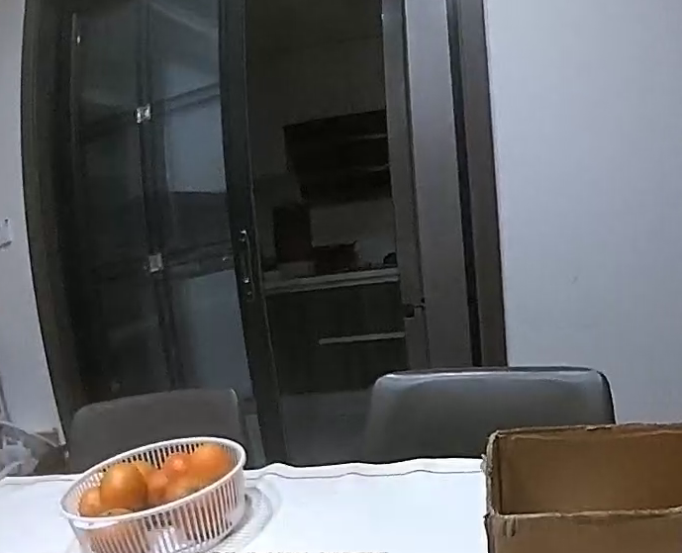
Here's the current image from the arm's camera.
Report the depth value at the point at (535, 115).
Roughly 1.48 meters.

Report the depth value at the point at (556, 145).
Roughly 1.48 meters.

Report the depth value at the point at (436, 417).
Roughly 0.85 meters.

Report the depth value at the point at (568, 359).
Roughly 1.52 meters.

Report the depth value at the point at (362, 2).
Roughly 3.29 meters.

Report the depth value at the point at (188, 496).
Roughly 0.67 meters.

